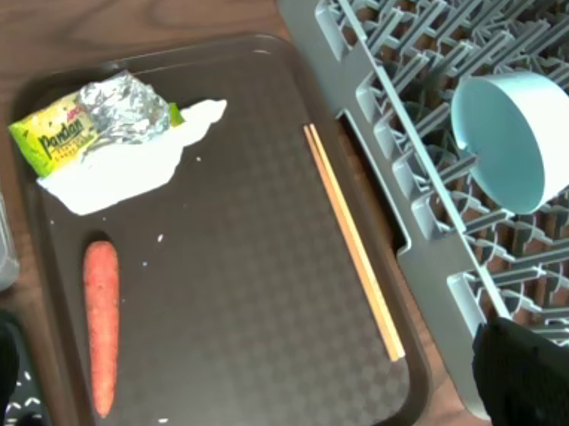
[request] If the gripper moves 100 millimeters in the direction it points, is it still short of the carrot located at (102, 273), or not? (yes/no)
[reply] Yes
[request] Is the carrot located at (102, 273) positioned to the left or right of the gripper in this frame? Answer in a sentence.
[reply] From the hand's current position, the carrot located at (102, 273) is to the left.
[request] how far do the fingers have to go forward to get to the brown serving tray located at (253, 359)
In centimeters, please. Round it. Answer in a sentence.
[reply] To be level with the brown serving tray located at (253, 359), the gripper must still advance 23 centimeters.
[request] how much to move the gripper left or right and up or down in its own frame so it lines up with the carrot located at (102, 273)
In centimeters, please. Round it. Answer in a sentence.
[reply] Aligning the claw with the carrot located at (102, 273) in the gripper's own frame takes 12 centimeters to the left and 17 centimeters down.
